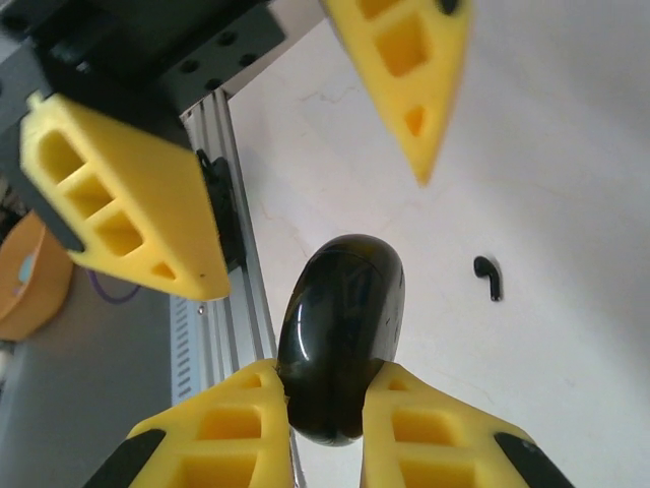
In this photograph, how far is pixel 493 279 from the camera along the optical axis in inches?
10.72

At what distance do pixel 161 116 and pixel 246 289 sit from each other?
30.1cm

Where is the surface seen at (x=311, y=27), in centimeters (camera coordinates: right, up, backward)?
(-1.7, 35.5, -65.5)

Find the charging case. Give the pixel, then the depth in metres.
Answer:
[343,325], 0.076 metres

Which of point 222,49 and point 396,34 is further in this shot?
point 222,49

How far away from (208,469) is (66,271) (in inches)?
28.84

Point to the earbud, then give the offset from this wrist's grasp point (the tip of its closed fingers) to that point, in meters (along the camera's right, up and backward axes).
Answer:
(491, 273), offset (0.115, 0.012, -0.180)

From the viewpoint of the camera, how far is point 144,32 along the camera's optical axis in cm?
11.5

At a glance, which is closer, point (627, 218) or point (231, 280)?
point (627, 218)

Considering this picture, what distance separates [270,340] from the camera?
36.8 cm

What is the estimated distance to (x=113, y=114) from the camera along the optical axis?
108 millimetres

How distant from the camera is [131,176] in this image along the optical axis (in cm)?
10.1

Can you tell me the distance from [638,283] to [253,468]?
26.0 cm

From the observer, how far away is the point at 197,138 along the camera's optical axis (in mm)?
654

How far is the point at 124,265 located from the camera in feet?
0.34

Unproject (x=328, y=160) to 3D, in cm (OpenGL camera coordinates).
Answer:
(0.7, 9.1, -44.1)

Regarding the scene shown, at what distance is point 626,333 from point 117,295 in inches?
22.43

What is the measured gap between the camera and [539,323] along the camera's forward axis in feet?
0.81

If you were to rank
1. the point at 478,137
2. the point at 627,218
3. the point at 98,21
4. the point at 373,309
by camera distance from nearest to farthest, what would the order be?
the point at 373,309
the point at 98,21
the point at 627,218
the point at 478,137
